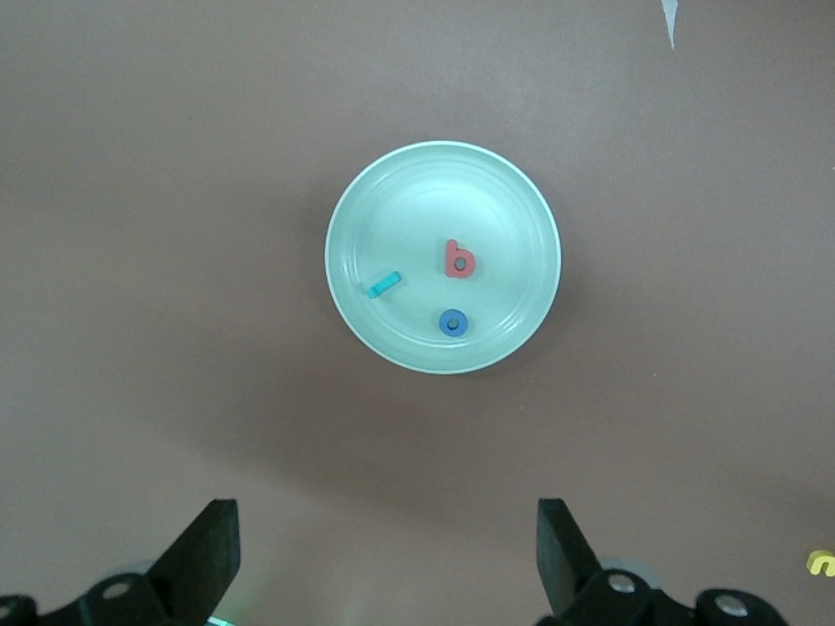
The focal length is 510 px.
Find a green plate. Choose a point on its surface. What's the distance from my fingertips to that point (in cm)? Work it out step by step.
Where the fingertips would meet: pixel (389, 509), depth ≈ 16.4 cm
Green plate: pixel (433, 194), depth ≈ 42.7 cm
Ahead = object depth − fingertip depth = 42.7 − 16.4 = 26.3 cm
Right of the fingertips ≈ 2.1 cm
Down from the fingertips ≈ -16.7 cm
Total distance = √(ahead² + right² + down²) = √(26.3² + 2.1² + (-16.7)²) = 31.2 cm
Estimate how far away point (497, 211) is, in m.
0.426
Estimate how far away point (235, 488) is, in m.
0.549
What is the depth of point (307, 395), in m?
0.504
